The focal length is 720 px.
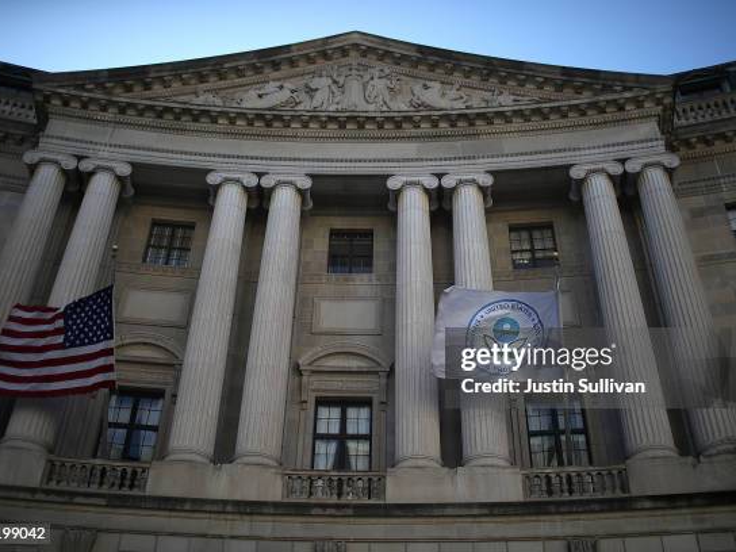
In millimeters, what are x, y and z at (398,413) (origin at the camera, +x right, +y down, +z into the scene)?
(825, 3722, 19560)

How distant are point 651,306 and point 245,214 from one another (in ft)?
44.0

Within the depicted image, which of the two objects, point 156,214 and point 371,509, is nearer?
point 371,509

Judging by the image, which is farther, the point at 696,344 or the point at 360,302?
the point at 360,302

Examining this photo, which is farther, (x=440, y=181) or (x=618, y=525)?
(x=440, y=181)

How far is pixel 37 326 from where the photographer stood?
19.3 meters

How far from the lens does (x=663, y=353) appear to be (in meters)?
20.5

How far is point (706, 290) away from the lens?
22.5 meters

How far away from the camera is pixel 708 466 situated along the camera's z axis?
1736 cm

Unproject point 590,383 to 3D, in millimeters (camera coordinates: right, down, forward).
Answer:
(6200, 2996, 20086)

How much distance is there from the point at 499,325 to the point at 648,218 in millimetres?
6653

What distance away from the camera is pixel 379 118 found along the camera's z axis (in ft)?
82.0

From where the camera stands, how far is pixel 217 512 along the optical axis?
1719 cm

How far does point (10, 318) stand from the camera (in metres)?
19.3

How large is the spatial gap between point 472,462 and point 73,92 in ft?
59.0

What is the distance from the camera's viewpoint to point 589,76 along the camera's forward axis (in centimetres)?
2503

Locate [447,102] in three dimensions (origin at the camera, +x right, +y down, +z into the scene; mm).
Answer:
(2843, -6243, 25911)

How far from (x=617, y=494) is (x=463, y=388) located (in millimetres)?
4481

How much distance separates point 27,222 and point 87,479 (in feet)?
28.0

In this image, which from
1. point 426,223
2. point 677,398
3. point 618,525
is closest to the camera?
point 618,525

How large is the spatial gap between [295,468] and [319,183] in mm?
10106

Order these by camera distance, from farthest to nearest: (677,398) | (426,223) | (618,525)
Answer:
(426,223)
(677,398)
(618,525)

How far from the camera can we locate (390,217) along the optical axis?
25.9 m
